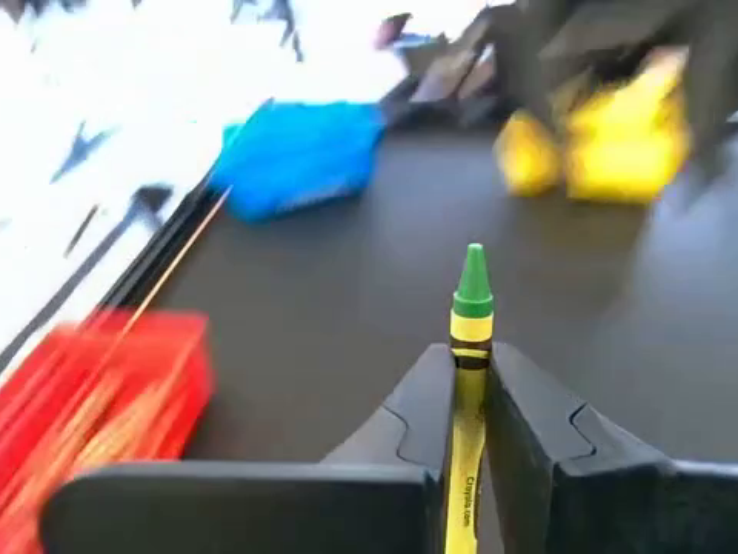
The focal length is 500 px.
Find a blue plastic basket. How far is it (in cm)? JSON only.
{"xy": [295, 160], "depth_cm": 46.6}
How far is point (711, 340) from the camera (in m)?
0.324
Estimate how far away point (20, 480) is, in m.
0.296
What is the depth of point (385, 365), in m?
0.346
